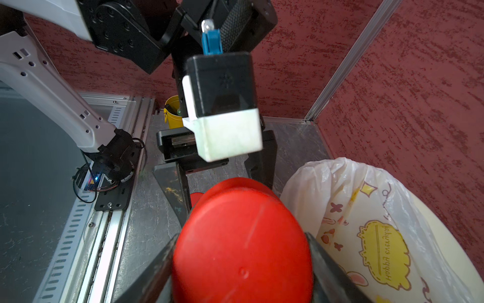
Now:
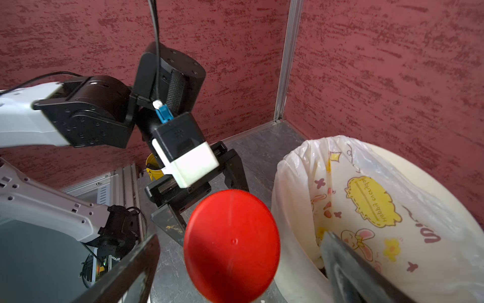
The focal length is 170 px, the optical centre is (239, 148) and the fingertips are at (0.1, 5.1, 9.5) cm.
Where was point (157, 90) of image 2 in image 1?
[212, 14]
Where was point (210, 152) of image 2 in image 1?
[258, 126]
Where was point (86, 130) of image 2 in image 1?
[113, 30]
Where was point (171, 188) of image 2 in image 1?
[185, 145]
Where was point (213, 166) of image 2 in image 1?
[254, 147]
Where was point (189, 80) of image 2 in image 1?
[256, 18]
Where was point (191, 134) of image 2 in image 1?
[241, 89]
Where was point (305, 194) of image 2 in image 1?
[319, 212]
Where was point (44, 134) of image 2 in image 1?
[66, 14]
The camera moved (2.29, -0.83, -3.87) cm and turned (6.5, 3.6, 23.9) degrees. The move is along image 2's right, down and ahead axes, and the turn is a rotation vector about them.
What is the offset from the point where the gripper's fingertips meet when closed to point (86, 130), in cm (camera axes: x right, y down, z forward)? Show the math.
Same point in image 1: (113, 30)
Lens distortion: small, but non-square pixels can throw off triangulation
Estimated depth ≈ 19.5 cm
Right of the camera ≈ -17.6 cm
Down from the camera ≈ -1.9 cm
Offset = (right, down, depth) - fingertips = (-17.6, -1.9, 19.5) - (0.1, 5.1, 9.5) = (-17.7, -7.0, 10.0) cm
Between the fingers? no
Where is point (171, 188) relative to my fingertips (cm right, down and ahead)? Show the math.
Same point in image 1: (185, 145)
Lens distortion: small
Corrected for the turn = (185, 145) rotated by (-6.5, -3.6, -23.9) degrees = (180, 189)
Shift in x = 180 - 171 = 9 px, too small to triangulate
Estimated depth ≈ 19.3 cm
Right of the camera ≈ -7.7 cm
Down from the camera ≈ 4.2 cm
Offset = (right, down, depth) - fingertips = (-7.7, 4.2, 19.3) - (0.1, 5.1, 9.5) = (-7.8, -0.9, 9.8) cm
Between the fingers? no
